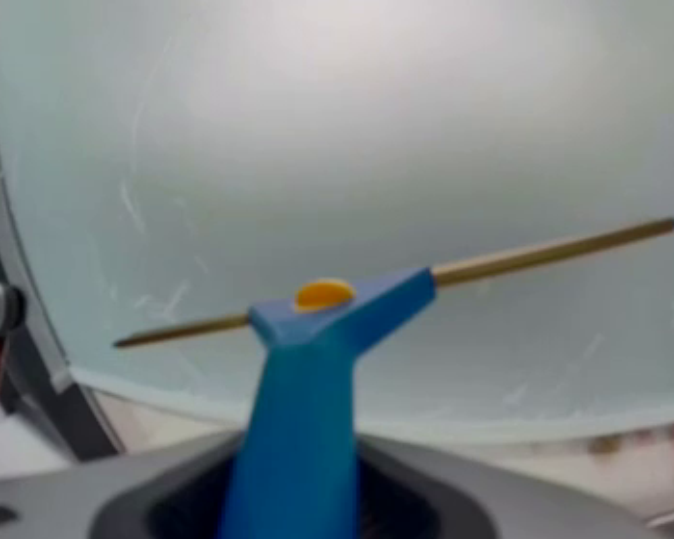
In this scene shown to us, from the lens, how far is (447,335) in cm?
30.0

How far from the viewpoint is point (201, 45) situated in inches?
9.90

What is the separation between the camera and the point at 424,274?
13.1 cm

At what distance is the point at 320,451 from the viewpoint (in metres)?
0.070

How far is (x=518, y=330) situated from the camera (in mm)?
281

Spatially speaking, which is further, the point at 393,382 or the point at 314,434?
the point at 393,382

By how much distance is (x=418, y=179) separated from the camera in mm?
259

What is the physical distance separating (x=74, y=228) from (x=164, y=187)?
0.250 metres

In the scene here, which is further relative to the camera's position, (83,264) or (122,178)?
(83,264)

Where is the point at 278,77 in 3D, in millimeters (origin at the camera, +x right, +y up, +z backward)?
(-52, 188, -252)

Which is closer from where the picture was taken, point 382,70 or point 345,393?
point 345,393

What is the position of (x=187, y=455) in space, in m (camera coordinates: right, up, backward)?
(-0.046, -0.058, -0.072)

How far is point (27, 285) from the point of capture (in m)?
0.464

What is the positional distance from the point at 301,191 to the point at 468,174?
15.7 cm

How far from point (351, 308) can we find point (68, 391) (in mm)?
889

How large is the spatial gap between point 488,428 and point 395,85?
1.305 feet

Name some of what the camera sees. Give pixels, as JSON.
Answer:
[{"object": "handle", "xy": [287, 518]}]

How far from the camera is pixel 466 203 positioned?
256 mm
